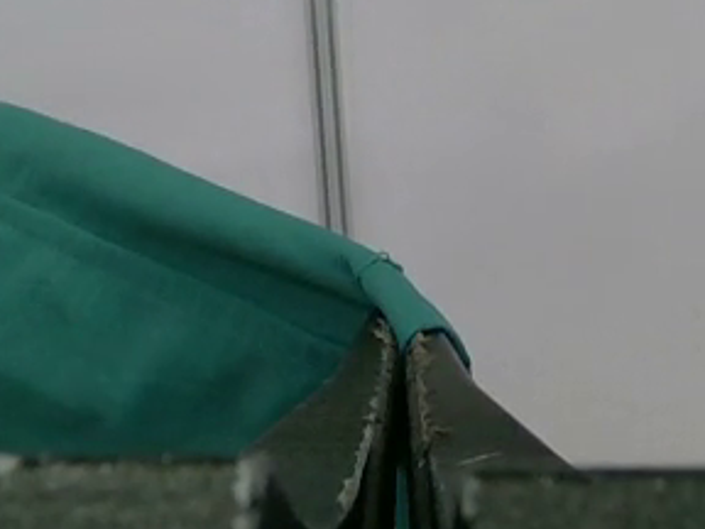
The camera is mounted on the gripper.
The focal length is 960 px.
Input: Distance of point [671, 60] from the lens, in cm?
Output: 91.2
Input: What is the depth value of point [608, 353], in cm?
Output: 106.0
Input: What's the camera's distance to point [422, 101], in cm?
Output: 113.8
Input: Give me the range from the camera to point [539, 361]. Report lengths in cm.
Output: 112.8
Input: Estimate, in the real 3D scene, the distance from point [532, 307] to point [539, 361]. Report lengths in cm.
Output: 6.6
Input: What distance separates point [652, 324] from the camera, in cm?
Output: 101.3
